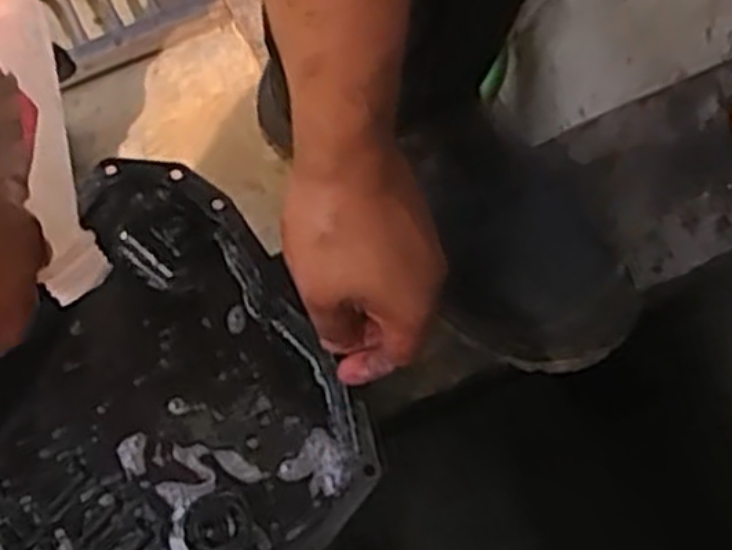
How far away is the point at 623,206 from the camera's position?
68.2 cm

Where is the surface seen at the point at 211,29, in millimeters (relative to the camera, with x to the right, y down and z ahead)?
(-201, -317, 1228)

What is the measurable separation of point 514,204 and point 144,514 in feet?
0.948

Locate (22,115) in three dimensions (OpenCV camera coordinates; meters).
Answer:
(-0.163, -0.076, 0.439)

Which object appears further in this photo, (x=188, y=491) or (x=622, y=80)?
(x=622, y=80)

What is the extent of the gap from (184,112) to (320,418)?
69.8 centimetres

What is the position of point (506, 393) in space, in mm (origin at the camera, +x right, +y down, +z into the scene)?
(168, 146, 1233)

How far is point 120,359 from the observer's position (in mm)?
670

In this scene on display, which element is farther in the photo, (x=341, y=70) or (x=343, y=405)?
(x=343, y=405)

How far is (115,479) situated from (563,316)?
0.282 m

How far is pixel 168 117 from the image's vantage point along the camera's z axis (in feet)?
3.943

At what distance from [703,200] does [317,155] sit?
35.6cm

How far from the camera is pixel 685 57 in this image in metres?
0.867

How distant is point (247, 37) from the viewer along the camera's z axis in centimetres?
123.3

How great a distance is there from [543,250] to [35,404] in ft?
1.053

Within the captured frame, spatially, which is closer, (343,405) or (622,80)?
(343,405)

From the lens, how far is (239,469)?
0.590m

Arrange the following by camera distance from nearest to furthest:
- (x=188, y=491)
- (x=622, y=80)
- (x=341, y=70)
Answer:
1. (x=341, y=70)
2. (x=188, y=491)
3. (x=622, y=80)

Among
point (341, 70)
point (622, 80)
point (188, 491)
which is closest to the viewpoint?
point (341, 70)

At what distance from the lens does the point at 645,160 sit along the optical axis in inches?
27.35

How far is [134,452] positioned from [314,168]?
0.244m

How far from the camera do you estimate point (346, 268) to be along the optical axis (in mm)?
463

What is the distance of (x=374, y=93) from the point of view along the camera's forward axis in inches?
16.40
